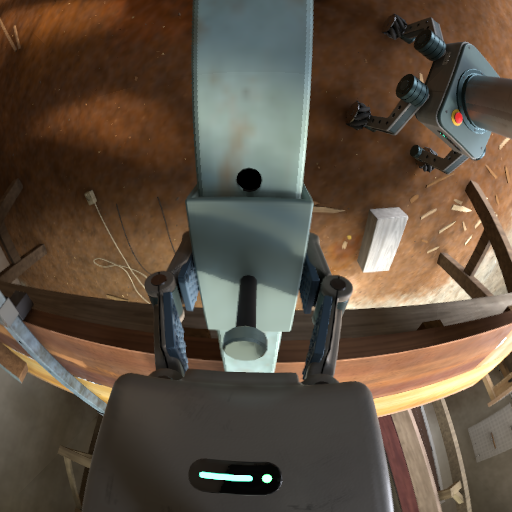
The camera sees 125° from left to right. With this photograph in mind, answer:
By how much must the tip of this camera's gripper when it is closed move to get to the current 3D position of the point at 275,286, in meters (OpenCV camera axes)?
(0.014, 0.014, -0.014)

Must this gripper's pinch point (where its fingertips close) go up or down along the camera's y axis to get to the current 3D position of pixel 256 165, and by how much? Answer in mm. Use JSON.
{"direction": "up", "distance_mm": 38}

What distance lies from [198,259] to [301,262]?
50 millimetres

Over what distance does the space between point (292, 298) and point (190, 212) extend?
0.071 m

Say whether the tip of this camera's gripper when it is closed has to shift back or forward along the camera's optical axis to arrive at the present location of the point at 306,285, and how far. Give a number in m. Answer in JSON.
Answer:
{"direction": "back", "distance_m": 0.022}

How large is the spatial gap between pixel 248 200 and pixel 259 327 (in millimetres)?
84

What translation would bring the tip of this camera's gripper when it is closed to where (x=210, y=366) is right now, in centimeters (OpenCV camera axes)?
(-5.7, 14.5, 14.8)

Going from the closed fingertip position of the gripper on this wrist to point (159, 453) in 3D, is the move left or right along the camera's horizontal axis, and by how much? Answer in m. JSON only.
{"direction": "left", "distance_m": 0.017}

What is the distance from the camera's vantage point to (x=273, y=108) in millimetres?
76

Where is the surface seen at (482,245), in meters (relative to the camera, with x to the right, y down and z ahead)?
(1.109, -0.051, 0.767)

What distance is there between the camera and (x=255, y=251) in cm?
10.9

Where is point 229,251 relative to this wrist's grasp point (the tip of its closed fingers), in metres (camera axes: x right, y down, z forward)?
(-0.009, -0.004, -0.027)

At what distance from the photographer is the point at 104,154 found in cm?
84.4

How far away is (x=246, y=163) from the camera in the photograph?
0.293ft

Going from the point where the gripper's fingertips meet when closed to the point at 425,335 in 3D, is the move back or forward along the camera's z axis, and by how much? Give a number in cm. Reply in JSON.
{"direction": "forward", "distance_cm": 15.5}

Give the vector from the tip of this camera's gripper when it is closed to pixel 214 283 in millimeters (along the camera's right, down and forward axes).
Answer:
(-18, 13, -14)

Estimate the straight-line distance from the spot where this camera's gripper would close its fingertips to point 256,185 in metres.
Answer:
0.046

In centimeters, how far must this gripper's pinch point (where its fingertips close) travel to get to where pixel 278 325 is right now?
4.6

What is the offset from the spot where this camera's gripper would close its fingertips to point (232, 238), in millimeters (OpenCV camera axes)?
(-7, -10, -31)

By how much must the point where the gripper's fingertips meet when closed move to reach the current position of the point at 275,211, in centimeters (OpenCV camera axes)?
(1.2, -2.0, -3.9)
